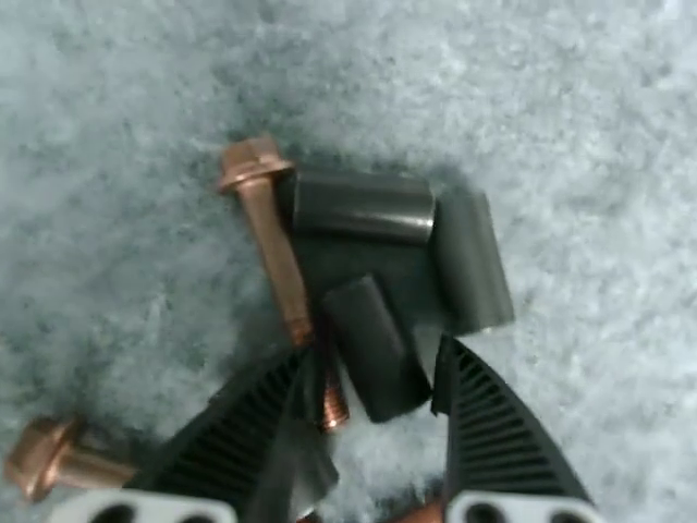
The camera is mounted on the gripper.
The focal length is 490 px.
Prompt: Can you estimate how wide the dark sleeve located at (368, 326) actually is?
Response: 1.8 centimetres

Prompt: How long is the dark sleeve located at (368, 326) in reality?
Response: 3.5 centimetres

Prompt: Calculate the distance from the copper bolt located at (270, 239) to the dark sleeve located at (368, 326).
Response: 3.2 centimetres

